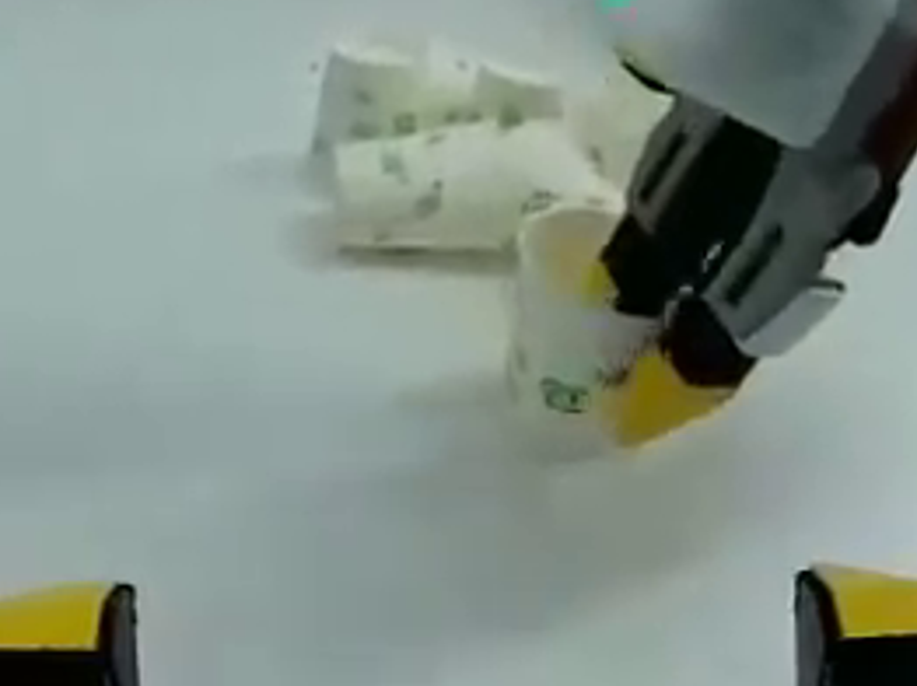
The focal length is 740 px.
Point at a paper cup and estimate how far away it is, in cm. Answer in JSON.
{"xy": [575, 348], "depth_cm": 26.3}
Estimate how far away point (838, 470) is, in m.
0.307
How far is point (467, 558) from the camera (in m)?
0.246
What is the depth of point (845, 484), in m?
0.300
